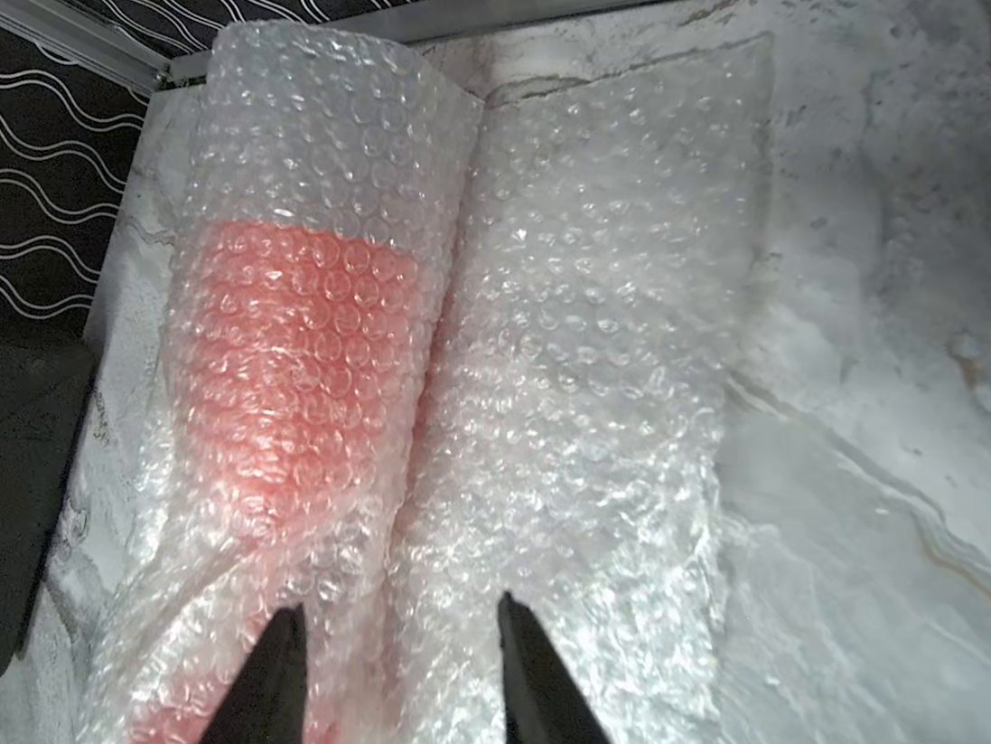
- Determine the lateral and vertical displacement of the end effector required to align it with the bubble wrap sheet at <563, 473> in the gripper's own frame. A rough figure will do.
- Move the gripper 5 centimetres to the right and 5 centimetres down.
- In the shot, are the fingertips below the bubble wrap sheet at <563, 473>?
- Yes.
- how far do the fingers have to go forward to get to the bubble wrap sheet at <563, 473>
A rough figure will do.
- Approx. 9 centimetres.
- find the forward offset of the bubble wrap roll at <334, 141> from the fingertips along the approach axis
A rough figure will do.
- 14 centimetres along the approach axis.
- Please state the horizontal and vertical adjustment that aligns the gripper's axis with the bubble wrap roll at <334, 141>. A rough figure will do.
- 3 centimetres to the left and 4 centimetres up.
